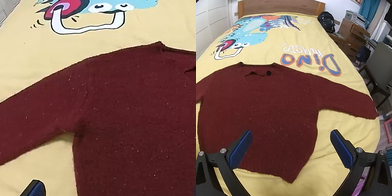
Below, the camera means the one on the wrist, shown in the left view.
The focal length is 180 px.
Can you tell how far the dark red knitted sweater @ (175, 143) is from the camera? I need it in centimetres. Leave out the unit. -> 30.4
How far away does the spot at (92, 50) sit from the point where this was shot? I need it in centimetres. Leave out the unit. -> 49.8
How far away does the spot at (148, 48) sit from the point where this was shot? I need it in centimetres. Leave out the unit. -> 44.5
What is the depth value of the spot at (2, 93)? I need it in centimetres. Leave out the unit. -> 46.5
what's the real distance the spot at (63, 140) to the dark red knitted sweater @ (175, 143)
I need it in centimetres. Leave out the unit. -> 22.0
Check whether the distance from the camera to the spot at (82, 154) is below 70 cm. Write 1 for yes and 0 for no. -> 1
